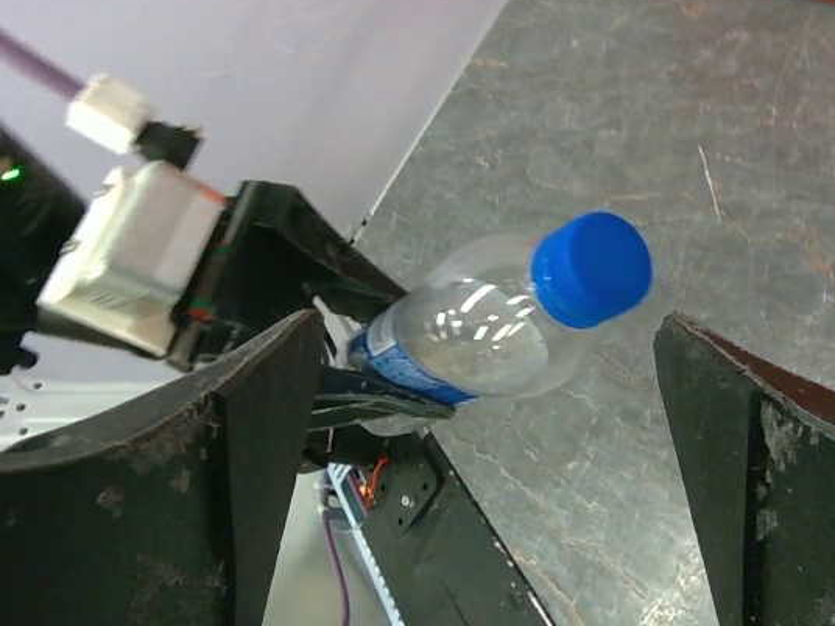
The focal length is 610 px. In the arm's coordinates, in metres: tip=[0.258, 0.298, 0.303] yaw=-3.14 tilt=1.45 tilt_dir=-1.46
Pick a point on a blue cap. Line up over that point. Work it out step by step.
Blue cap: at (591, 270)
Going straight down, the gripper lands at: (823, 475)
Gap right in the picture ≈ 0.017 m, after correcting for the viewing angle (in raw pixels, the point is left of the landing spot)
Gap up in the picture ≈ 0.019 m
Picture right, in the arm's axes = (cos(yaw), sin(yaw)) = (cos(-3.14), sin(-3.14)) = (-1.000, -0.002)
Picture up, in the arm's axes = (-sin(yaw), cos(yaw)) = (0.002, -1.000)
Move = gap right × picture right + gap up × picture up = 0.017 × (-1.000, -0.002) + 0.019 × (0.002, -1.000) = (-0.017, -0.019) m
New position = tip + move = (0.258, 0.298) + (-0.017, -0.019) = (0.241, 0.279) m
Length of the move = √((-0.017)² + (-0.019)²) = 0.025 m
Lined up before the move (within 0.02 m)? 0.025 ≥ 0.02, so no
